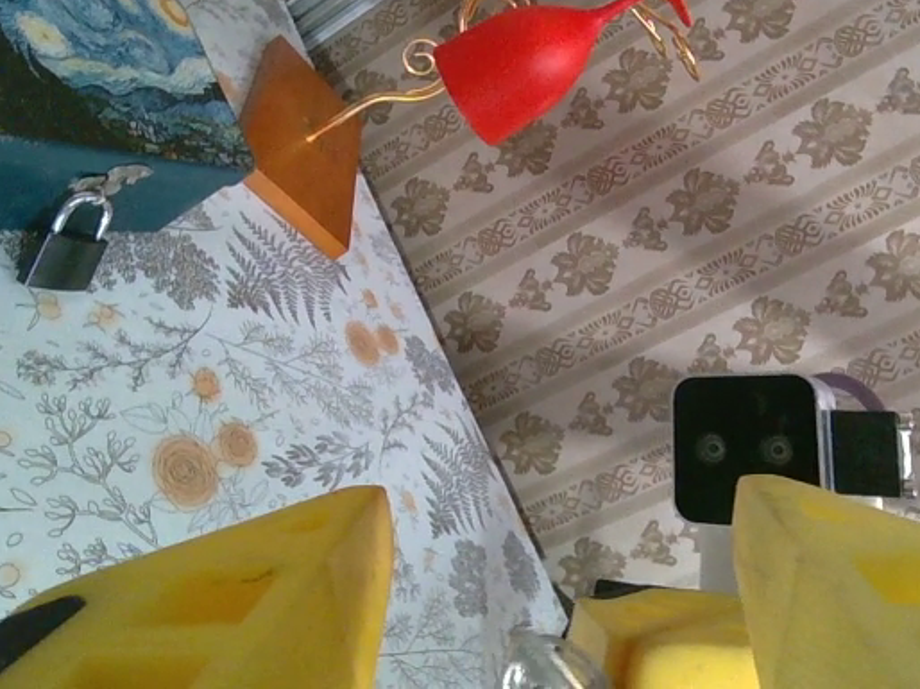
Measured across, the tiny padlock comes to twenty-seven millimetres.
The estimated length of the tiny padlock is fifty-one millimetres.
